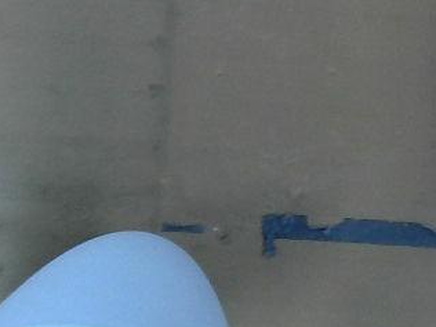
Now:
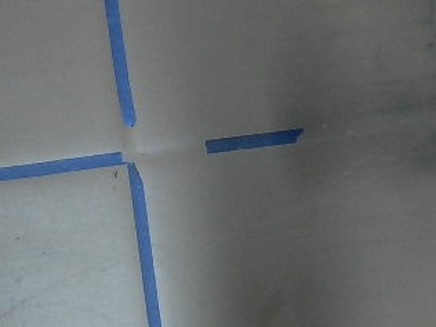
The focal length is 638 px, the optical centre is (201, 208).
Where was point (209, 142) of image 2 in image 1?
out of view
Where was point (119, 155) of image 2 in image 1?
out of view
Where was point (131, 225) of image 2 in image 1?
out of view
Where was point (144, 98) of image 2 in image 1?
out of view
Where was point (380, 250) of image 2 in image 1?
out of view
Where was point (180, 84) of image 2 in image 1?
out of view
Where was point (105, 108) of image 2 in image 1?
out of view
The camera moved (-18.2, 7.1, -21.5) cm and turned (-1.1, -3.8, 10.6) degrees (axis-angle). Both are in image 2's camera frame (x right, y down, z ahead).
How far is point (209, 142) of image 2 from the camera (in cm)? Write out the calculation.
Same point in image 1: out of view, so can't triangulate
Depth by eye: about 48.1 cm
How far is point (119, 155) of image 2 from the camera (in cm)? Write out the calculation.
Same point in image 1: out of view, so can't triangulate
Depth by eye: about 48.3 cm
